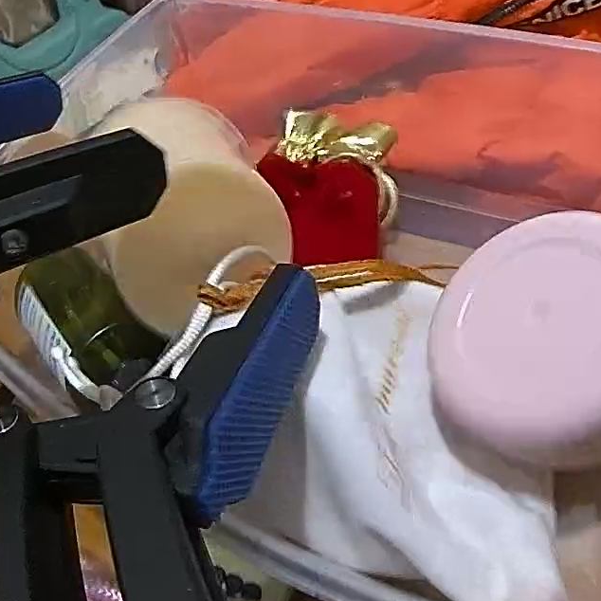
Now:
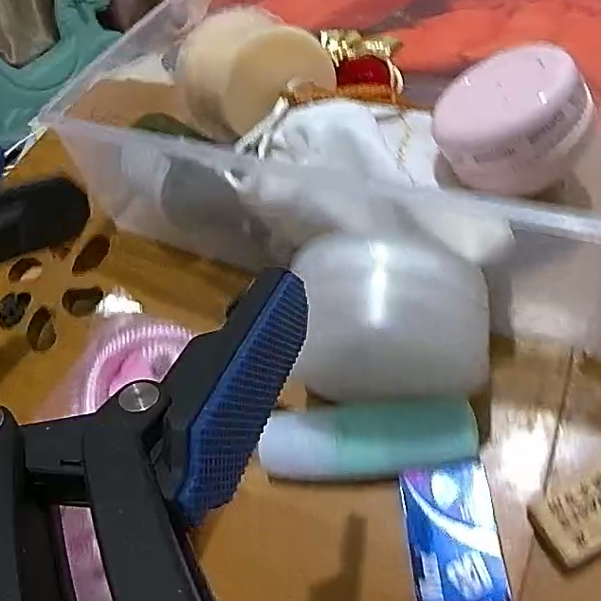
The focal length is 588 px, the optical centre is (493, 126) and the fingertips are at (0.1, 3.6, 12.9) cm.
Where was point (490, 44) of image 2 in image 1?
[520, 133]
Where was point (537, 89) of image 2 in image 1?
out of view
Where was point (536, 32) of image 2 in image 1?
[584, 108]
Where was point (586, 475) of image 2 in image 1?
out of view
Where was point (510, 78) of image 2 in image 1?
[559, 298]
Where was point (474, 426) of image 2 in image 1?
out of view
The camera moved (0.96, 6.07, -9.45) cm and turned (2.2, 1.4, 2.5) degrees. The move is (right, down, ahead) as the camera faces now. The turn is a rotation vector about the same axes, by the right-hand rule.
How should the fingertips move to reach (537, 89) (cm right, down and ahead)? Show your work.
Match in image 1: out of view, so can't triangulate
Depth by eye: about 20.9 cm
Right of the camera = (x - centre x) * depth / focal length = (537 - 493) * 20.9 / 588 = 1.6 cm
Down from the camera = (y - centre y) * depth / focal length = (89 - 126) * 20.9 / 588 = -1.3 cm
From the fingertips = (right, down, depth) - fingertips = (1.6, -1.3, 20.9) - (0.1, 3.6, 12.9) = (1.5, -4.9, 8.0) cm
Between the fingers? no
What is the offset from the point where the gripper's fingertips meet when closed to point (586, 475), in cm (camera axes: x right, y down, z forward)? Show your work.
Match in image 1: out of view, so can't triangulate
Depth by eye: about 15.2 cm
Right of the camera: about 2.8 cm
Down from the camera: about 10.5 cm
From the fingertips = (right, down, depth) - fingertips = (2.8, 10.5, 15.2) - (0.1, 3.6, 12.9) = (2.7, 6.9, 2.3) cm
Between the fingers? no
